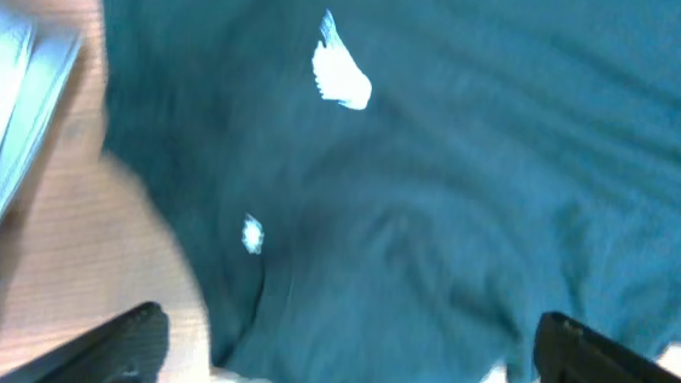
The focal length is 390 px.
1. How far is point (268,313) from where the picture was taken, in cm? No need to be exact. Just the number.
26
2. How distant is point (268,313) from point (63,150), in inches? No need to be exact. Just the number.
6
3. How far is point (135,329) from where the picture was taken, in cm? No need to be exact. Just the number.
8
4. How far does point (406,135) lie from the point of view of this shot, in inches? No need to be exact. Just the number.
9
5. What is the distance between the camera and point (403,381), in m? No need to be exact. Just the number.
0.28
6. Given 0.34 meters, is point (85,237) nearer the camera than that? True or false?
true
